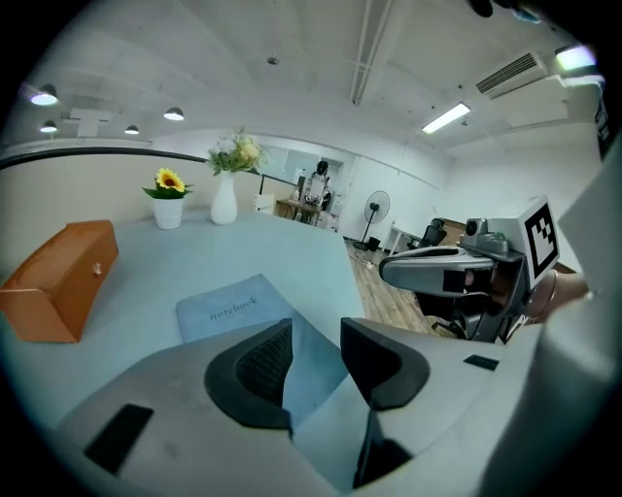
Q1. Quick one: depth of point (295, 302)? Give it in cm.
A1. 25.6cm

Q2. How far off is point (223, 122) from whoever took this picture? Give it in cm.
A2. 280.1cm

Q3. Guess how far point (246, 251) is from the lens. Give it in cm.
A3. 37.5cm

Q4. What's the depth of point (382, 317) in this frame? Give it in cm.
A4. 136.9cm

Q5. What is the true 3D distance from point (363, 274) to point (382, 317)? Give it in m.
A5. 0.923m

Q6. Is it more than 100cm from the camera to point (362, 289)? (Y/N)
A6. Y

